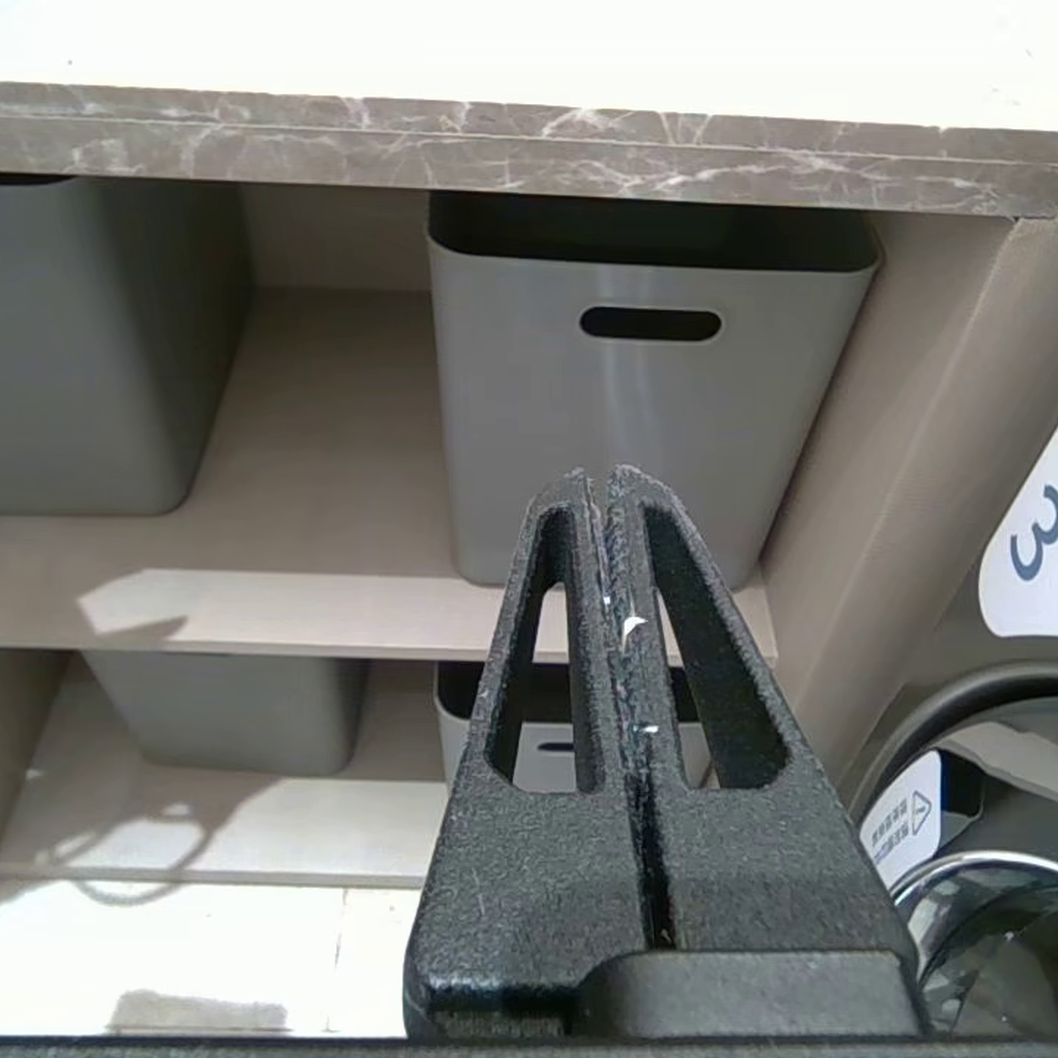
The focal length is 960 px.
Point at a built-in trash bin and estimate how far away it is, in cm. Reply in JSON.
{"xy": [639, 318], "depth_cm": 54.8}
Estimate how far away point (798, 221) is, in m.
0.555
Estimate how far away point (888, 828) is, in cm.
49.2
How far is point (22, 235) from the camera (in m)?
0.563
